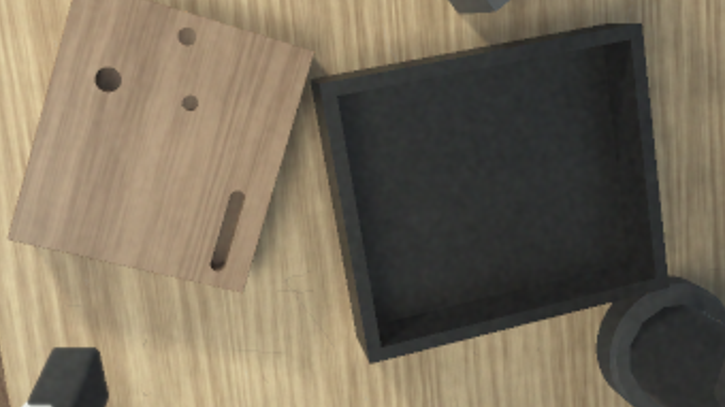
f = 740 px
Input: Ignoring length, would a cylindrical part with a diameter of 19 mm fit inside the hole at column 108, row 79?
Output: No.
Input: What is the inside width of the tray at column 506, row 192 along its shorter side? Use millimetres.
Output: 145
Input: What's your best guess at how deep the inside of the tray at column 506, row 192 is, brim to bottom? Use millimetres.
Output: 31
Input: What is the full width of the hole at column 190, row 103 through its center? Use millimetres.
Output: 8
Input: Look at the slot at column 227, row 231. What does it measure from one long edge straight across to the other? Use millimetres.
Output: 8
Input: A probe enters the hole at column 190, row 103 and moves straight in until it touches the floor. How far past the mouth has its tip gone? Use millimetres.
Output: 6
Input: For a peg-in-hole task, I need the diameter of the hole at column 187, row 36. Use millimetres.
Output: 9
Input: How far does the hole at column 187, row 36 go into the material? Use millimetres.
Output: 5
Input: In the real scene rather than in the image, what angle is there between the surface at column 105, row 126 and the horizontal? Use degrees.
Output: 0
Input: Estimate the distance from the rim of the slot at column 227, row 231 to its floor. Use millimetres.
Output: 13
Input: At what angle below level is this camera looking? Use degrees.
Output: 72
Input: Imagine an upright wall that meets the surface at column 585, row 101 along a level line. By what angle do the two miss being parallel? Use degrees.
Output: 90
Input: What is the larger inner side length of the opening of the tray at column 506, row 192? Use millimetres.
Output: 173
